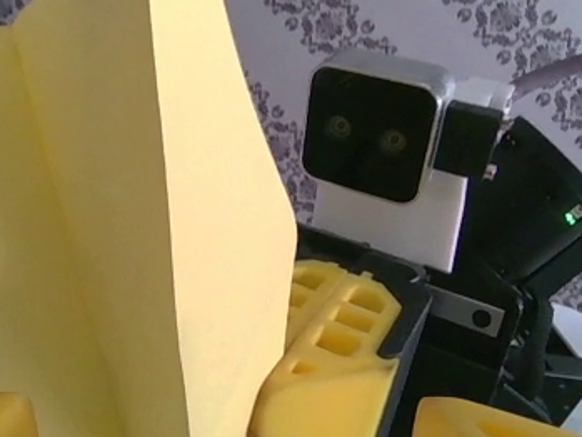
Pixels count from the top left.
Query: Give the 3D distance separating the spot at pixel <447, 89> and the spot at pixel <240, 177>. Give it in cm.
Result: 10.2 cm
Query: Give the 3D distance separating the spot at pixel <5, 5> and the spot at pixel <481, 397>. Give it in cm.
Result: 74.5 cm
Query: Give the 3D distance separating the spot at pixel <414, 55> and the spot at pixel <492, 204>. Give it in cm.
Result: 46.3 cm
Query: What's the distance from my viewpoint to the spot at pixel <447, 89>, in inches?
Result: 8.1 in
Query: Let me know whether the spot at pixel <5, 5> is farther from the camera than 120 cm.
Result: no
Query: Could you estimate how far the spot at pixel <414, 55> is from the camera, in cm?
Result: 71.0 cm
